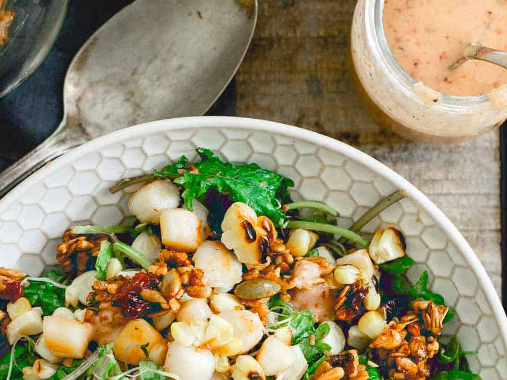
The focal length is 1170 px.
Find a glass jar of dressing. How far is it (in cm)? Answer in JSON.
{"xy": [449, 18], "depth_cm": 46.0}
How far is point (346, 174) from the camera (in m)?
0.441
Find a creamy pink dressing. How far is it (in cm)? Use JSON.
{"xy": [456, 18], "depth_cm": 46.0}
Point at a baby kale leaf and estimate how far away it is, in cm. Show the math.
Position in the image: (230, 184)
Edge pixels: (156, 170), (286, 196)
Span in the image = sqrt((286 - 156)**2 + (196 - 170)**2) = 133 px
True span ~ 4.9 cm
Distance = focal length * true span / span in the image = 1170 * 4.9 / 133 = 43.1 cm
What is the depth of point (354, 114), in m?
0.491
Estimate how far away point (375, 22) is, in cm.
44.8
